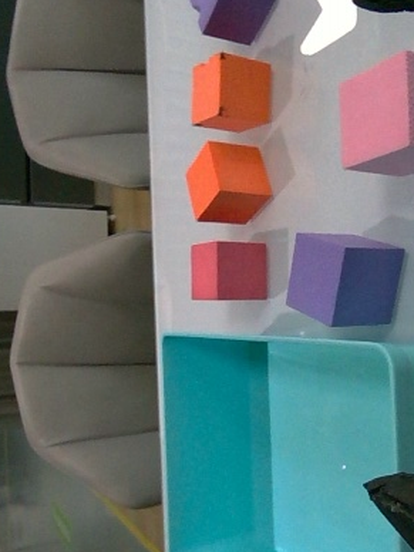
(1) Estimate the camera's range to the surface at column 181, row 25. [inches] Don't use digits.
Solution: Thirty-one inches.
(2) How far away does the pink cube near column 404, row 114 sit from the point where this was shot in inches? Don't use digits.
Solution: Thirteen inches.
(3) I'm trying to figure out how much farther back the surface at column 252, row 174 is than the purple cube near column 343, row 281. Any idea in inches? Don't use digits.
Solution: Seven inches.
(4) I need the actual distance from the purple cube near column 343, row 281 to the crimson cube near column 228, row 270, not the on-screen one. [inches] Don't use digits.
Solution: Seven inches.
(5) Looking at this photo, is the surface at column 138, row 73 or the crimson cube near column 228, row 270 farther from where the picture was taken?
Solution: The surface at column 138, row 73.
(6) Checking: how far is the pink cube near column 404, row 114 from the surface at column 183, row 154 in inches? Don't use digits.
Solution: Eighteen inches.
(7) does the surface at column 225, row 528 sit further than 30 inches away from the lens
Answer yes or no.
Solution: No.
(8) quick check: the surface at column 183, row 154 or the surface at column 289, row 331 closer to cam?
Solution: The surface at column 289, row 331.
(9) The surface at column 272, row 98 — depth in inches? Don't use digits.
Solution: Twenty-three inches.
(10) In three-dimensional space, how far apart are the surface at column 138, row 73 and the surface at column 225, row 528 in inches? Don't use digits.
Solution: Thirty-two inches.
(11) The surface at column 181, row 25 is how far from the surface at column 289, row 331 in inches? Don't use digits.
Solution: Eighteen inches.
